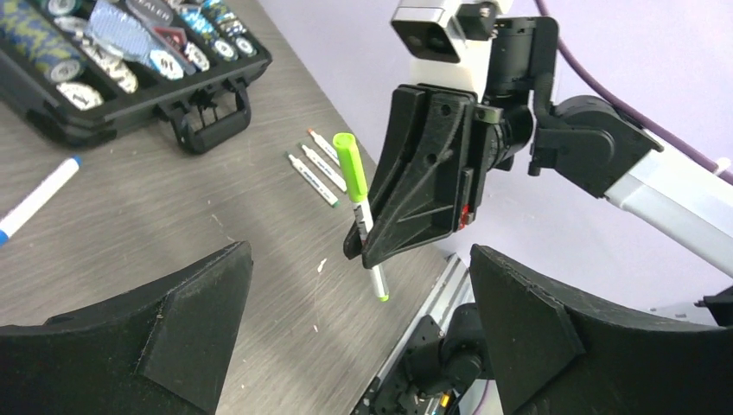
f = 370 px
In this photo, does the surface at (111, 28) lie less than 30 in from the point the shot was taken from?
Yes

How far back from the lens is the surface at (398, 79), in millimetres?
704 mm

